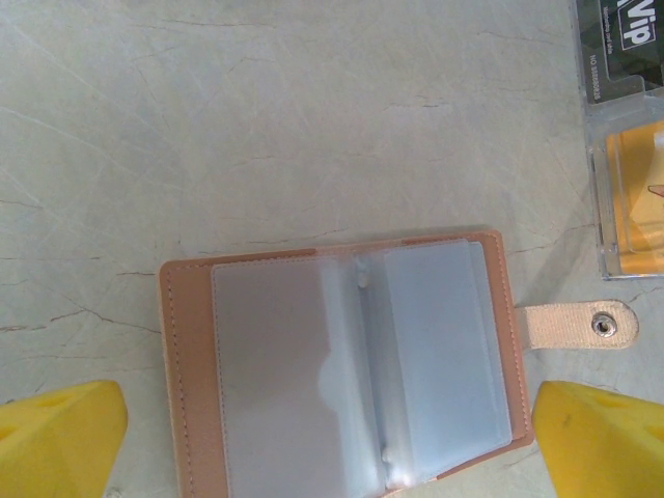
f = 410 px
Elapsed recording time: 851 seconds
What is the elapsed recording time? 851 seconds
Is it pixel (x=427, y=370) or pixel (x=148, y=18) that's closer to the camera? pixel (x=148, y=18)
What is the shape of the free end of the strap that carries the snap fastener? The free end of the strap is rounded.
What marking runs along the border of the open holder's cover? A line of stitching
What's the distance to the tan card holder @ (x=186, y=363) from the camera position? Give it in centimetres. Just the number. 14.4
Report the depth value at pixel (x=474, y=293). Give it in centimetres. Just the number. 19.7
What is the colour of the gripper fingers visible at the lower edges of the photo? Yellow
